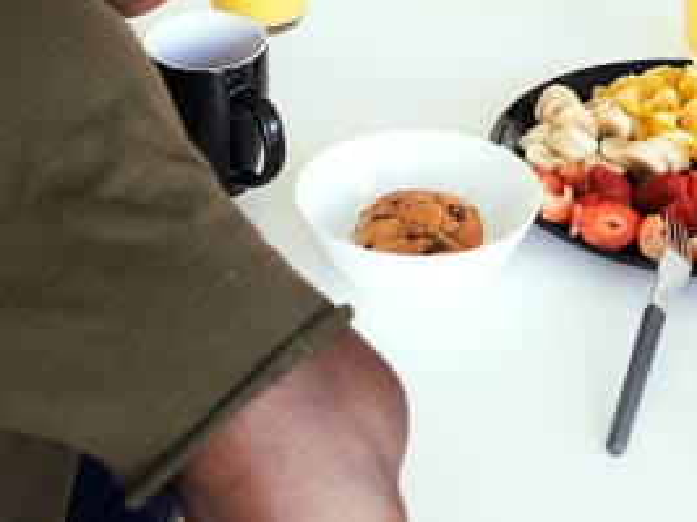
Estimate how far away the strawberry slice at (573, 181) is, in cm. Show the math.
Opposite edges: (574, 161), (574, 196)
Actual span ≈ 2.2 cm
Span in the image = 196 − 161 = 35 px
Focal length ≈ 1760 px
Distance from the camera = focal length × actual span / span in the image = 1760 × 2.2 / 35 = 110.6 cm
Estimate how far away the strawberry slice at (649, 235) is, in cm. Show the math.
Opposite edges: (656, 214), (648, 260)
Actual span ≈ 2.8 cm
Span in the image = √((656 − 648)² + (260 − 214)²) = 47 px
Distance from the camera = focal length × actual span / span in the image = 1760 × 2.8 / 47 = 104.9 cm
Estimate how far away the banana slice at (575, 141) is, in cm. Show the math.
Opposite edges: (549, 130), (595, 153)
Actual span ≈ 3.4 cm
Span in the image = √((595 − 549)² + (153 − 130)²) = 51 px
Distance from the camera = focal length × actual span / span in the image = 1760 × 3.4 / 51 = 117.3 cm
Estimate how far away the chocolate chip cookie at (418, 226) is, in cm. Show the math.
Opposite edges: (354, 226), (482, 226)
Actual span ≈ 7.8 cm
Span in the image = 482 − 354 = 128 px
Distance from the camera = focal length × actual span / span in the image = 1760 × 7.8 / 128 = 107.2 cm
